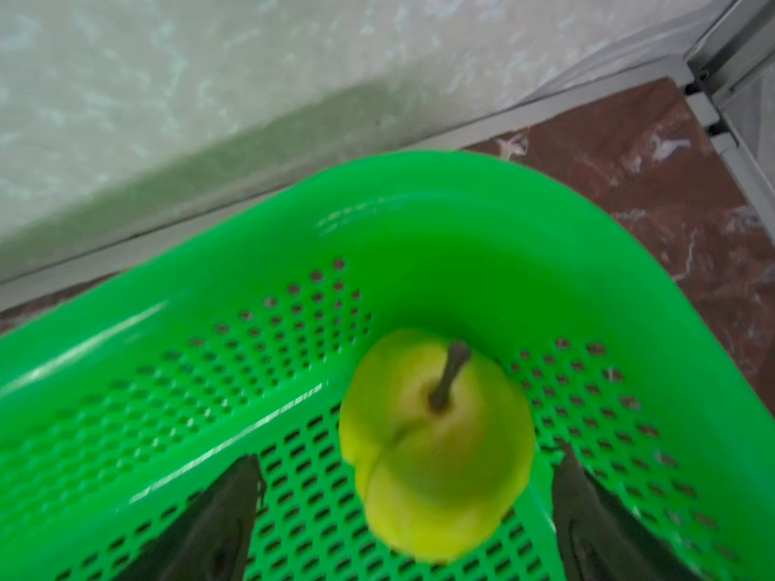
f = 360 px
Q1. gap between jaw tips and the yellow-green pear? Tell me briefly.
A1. The gap is 0.8 inches.

